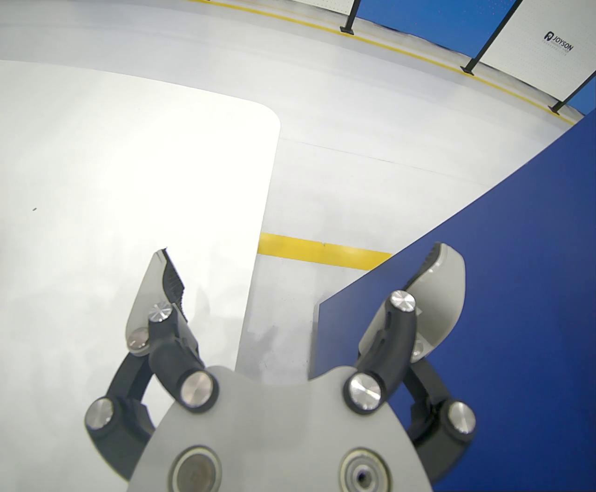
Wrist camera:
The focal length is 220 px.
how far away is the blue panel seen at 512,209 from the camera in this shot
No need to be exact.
0.18 metres from the camera.

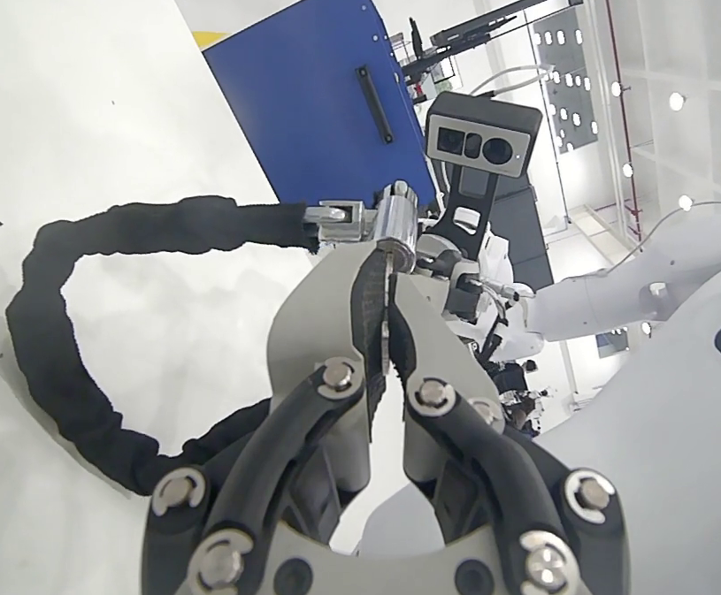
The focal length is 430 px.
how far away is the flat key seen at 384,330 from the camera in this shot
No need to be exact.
0.13 metres from the camera.

